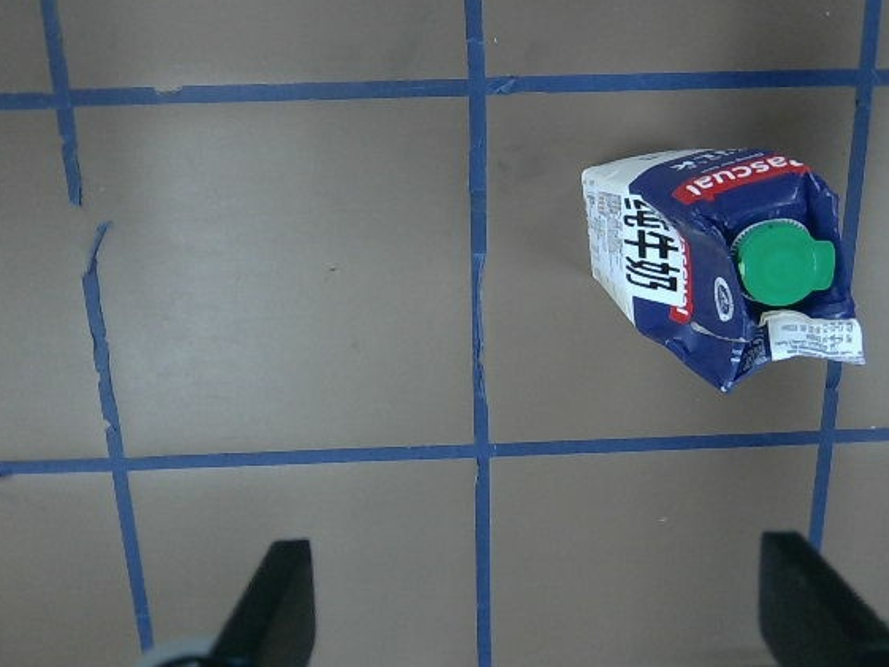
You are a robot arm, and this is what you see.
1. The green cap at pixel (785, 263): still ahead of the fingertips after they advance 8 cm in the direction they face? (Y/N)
Y
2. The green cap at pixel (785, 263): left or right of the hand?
Right
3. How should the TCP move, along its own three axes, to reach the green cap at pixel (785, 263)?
Right 10.4 cm, up 5.3 cm, forward 12.4 cm
